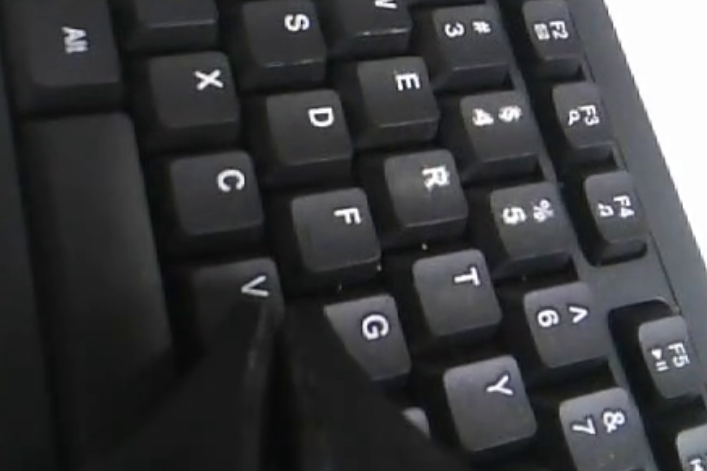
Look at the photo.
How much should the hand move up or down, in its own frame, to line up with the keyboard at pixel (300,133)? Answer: up: 1.3 inches
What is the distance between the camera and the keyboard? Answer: ~5.6 inches
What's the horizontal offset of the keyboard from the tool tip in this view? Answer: right: 0.2 inches
